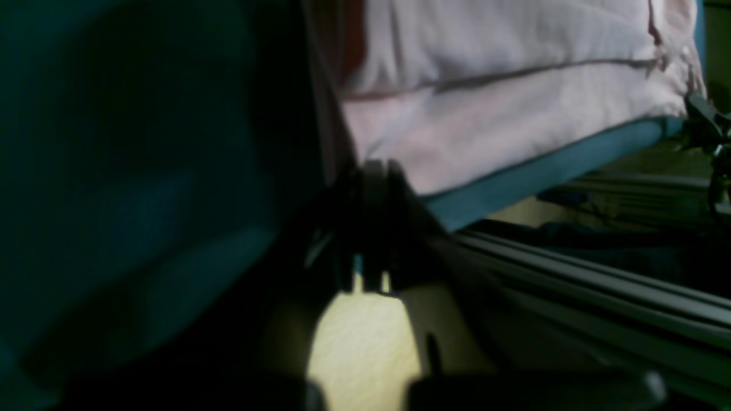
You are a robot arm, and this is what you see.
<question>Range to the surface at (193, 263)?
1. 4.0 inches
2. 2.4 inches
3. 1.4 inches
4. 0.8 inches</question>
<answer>1</answer>
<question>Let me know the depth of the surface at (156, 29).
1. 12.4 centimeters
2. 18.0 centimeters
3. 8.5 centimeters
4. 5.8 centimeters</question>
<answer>3</answer>
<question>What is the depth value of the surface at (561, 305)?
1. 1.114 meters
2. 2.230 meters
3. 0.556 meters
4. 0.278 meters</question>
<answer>4</answer>
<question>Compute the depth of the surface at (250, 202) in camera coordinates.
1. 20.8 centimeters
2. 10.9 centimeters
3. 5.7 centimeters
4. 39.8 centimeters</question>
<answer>2</answer>
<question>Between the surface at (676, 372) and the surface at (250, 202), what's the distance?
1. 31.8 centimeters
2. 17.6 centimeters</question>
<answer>1</answer>
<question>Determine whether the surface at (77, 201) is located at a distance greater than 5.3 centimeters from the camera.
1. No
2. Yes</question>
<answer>2</answer>
